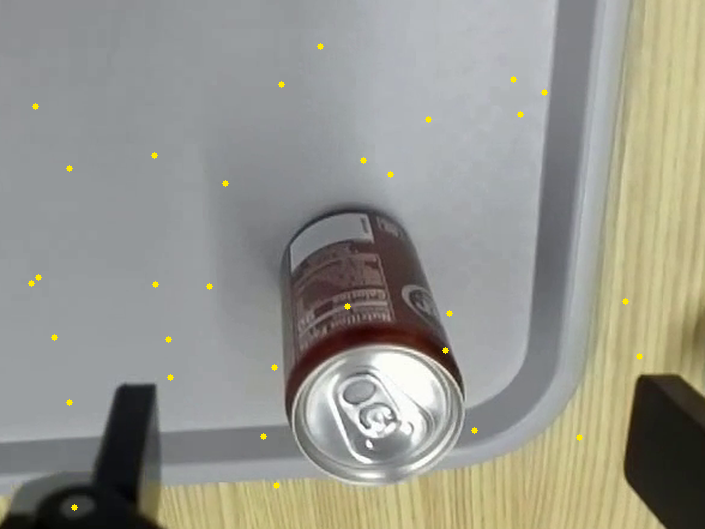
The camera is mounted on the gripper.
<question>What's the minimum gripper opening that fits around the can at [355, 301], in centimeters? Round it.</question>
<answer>Approx. 5 cm.</answer>
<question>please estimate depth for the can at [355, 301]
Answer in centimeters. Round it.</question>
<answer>Approx. 28 cm.</answer>
